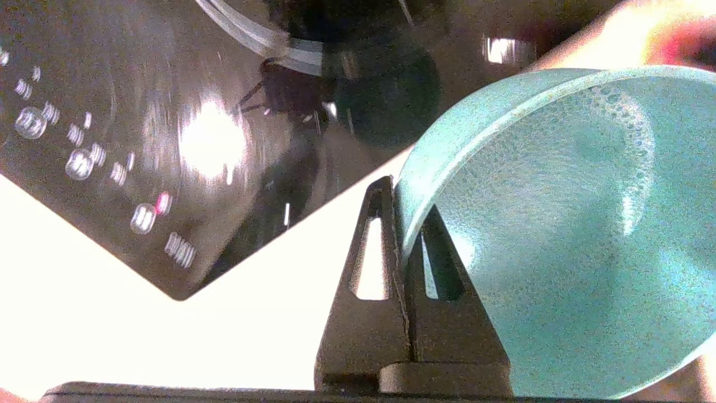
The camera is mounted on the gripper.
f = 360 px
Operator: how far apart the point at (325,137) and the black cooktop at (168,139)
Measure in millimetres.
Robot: 99
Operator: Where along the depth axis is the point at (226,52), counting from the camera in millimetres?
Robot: 211
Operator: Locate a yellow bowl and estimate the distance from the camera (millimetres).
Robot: No yellow bowl in this image
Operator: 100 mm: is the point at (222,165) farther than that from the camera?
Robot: Yes
